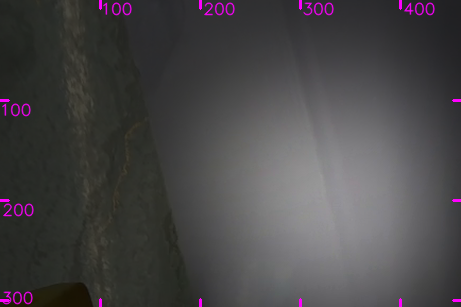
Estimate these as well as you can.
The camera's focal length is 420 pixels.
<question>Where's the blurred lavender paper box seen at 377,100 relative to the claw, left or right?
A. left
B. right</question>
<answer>B. right</answer>
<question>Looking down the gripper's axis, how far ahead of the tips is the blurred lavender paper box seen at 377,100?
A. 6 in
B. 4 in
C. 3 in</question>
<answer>C. 3 in</answer>
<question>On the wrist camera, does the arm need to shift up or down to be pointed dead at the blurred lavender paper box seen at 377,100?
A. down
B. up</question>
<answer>B. up</answer>
